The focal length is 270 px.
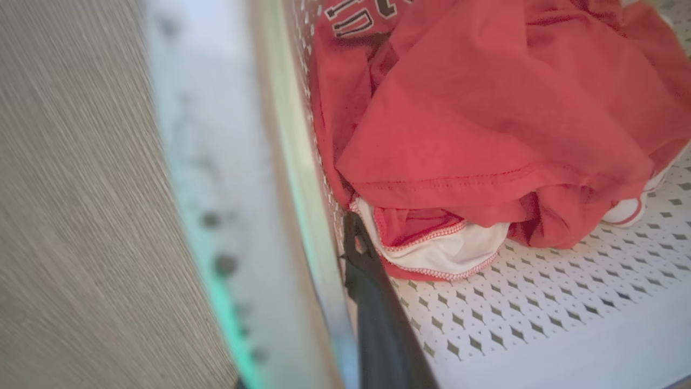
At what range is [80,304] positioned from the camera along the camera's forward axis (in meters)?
0.208

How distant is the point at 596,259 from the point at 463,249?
0.281 feet

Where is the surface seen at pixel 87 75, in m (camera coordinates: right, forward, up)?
(-0.167, 0.165, 0.071)

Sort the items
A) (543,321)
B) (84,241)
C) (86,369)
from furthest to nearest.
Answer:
1. (86,369)
2. (84,241)
3. (543,321)

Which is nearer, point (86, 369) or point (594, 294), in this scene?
point (594, 294)

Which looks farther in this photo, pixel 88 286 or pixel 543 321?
pixel 88 286

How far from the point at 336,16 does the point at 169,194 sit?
16.8 centimetres

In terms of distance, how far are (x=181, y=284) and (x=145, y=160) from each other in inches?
4.25

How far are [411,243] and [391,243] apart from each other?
0.011 metres

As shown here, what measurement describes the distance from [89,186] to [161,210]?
49 millimetres

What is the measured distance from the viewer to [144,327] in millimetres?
226

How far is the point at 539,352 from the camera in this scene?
4.75 inches

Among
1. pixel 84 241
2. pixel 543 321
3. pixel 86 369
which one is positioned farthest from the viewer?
pixel 86 369

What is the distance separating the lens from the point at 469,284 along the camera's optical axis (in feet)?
0.512

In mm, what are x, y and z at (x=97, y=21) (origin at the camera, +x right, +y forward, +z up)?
(-156, 159, 103)

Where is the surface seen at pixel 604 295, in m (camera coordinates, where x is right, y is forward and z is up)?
(0.145, 0.139, -0.062)

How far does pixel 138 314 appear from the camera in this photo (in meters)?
0.221

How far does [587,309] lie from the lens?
134mm

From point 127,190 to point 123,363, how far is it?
0.174 metres

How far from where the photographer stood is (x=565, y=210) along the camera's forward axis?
143 millimetres

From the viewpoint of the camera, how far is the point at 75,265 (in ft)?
0.648

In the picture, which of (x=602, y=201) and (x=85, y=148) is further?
(x=85, y=148)

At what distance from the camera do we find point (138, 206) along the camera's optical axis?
0.641 ft
